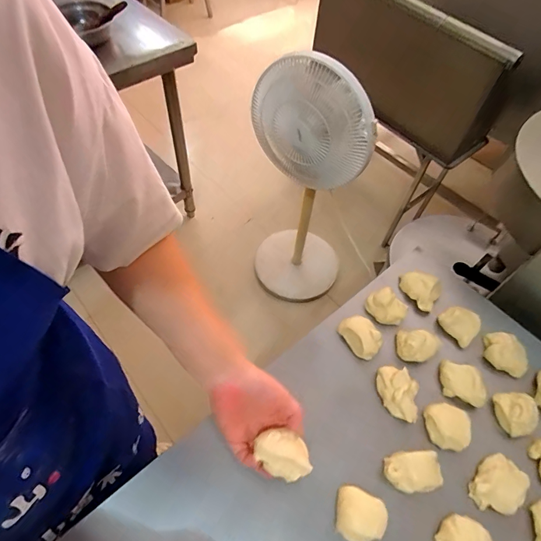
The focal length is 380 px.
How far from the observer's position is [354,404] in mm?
598

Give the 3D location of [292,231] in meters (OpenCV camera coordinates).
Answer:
(0.098, -0.176, 1.684)

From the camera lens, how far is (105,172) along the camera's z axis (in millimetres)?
286

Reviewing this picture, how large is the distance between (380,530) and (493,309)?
0.40 m

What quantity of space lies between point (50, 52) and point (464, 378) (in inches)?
24.02

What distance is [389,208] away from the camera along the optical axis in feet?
5.72

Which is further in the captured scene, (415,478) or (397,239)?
(397,239)

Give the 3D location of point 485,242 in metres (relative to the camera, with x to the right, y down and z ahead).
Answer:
(0.629, -0.081, 1.099)

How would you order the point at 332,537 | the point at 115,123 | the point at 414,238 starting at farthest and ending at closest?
the point at 414,238
the point at 332,537
the point at 115,123

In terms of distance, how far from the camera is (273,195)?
199.6 cm

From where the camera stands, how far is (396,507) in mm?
536

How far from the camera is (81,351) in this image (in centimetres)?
45.4

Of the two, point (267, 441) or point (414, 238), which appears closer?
point (267, 441)

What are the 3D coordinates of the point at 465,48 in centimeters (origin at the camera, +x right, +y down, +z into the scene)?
(56.7, -64.7, 109.2)

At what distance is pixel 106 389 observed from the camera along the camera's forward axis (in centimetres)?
50.1

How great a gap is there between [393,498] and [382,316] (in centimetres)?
26.6

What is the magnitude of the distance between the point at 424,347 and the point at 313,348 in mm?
174

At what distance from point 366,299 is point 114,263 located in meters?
0.42

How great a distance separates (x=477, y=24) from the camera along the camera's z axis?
43.75 inches

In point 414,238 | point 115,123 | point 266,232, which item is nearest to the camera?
point 115,123

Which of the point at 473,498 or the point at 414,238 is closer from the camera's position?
the point at 473,498

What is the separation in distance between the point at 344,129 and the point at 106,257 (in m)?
0.71

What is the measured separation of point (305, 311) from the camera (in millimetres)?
1567
